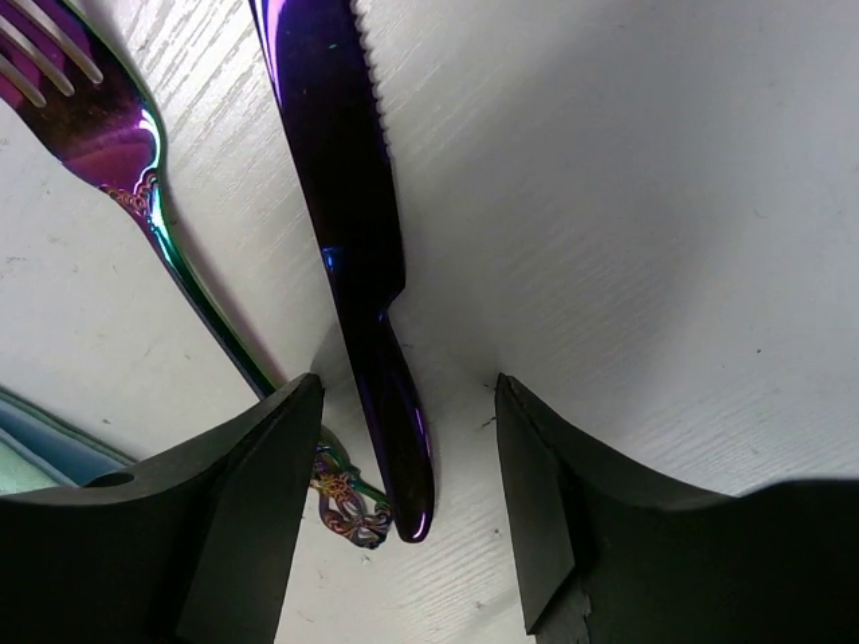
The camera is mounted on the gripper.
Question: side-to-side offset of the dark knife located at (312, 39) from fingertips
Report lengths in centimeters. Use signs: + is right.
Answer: -1.6

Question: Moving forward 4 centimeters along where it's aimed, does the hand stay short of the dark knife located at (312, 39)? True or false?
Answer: False.

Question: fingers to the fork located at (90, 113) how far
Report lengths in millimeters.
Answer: 98

